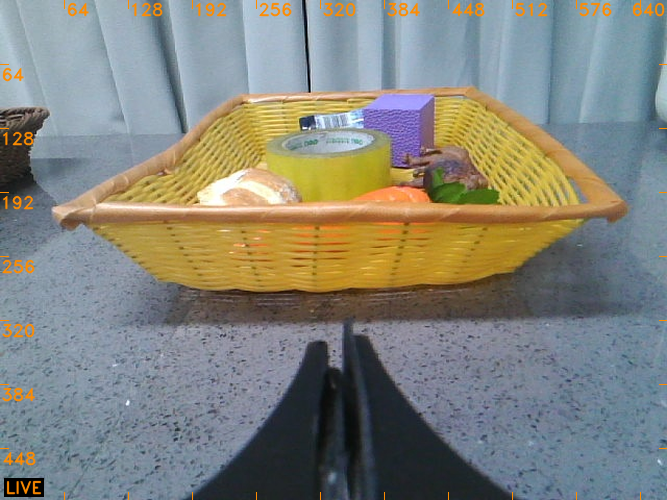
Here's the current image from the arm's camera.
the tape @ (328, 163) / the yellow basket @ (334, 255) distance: 147 millimetres
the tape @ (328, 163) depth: 404 millimetres
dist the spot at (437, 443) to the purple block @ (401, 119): 462 millimetres
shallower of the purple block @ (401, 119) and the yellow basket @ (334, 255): the yellow basket
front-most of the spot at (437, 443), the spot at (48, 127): the spot at (437, 443)
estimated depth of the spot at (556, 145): 343 millimetres
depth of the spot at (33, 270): 377 millimetres
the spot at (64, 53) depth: 742 millimetres
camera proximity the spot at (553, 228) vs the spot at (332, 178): the spot at (553, 228)
